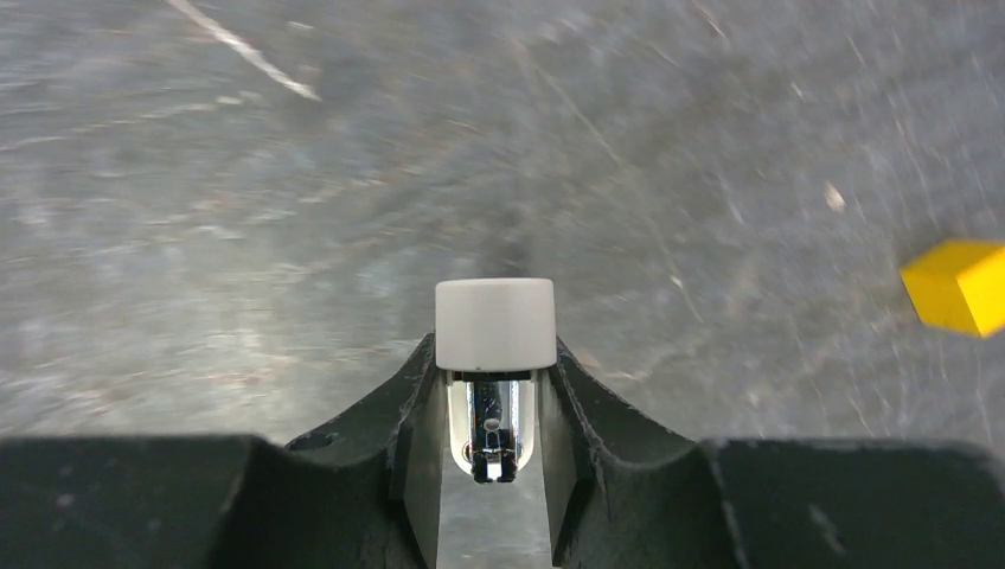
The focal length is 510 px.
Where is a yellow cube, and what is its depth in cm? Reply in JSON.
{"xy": [958, 285], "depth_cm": 18.6}
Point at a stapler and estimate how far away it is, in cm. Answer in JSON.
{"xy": [495, 323], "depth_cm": 10.8}
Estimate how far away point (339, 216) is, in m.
0.182
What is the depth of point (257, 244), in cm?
18.1
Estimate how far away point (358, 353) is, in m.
0.189
